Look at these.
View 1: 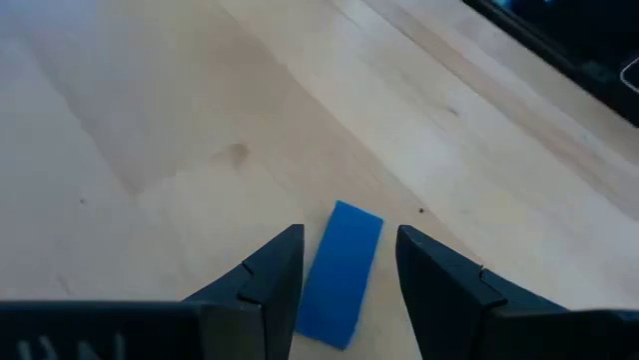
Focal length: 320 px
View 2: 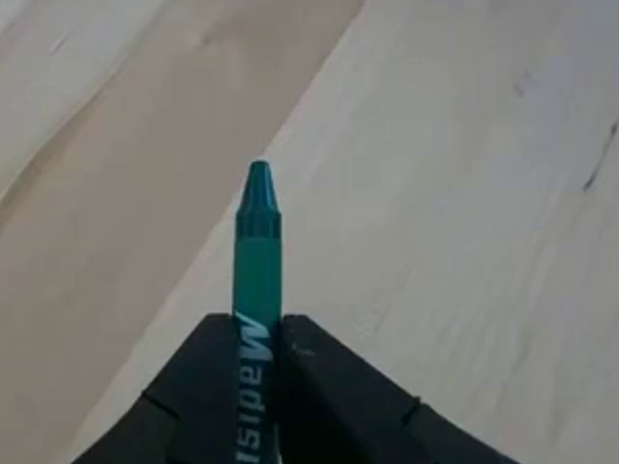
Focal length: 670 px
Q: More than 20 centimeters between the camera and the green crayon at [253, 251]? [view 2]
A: No
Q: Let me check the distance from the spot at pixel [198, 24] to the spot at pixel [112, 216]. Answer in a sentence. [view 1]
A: Taking depth into account, the spot at pixel [198, 24] and the spot at pixel [112, 216] are 11.7 centimeters apart.
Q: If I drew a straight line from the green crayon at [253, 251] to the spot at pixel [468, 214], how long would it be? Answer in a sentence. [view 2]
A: The direct distance between the green crayon at [253, 251] and the spot at pixel [468, 214] works out to 8.5 centimeters.
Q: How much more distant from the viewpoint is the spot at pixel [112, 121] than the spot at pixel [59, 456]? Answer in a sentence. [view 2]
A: The extra depth of the spot at pixel [112, 121] over the spot at pixel [59, 456] is 2.7 centimeters.
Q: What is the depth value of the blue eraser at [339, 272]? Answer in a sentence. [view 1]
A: Relative to the camera, the blue eraser at [339, 272] sits at a depth of 11.5 centimeters.
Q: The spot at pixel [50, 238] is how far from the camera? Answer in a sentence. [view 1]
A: The camera sees the spot at pixel [50, 238] at a depth of 10.4 centimeters.
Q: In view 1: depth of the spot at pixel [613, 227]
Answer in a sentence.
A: The camera sees the spot at pixel [613, 227] at a depth of 16.5 centimeters.
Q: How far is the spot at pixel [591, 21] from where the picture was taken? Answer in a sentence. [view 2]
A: From the look of it, the spot at pixel [591, 21] is 19.8 centimeters from the camera.
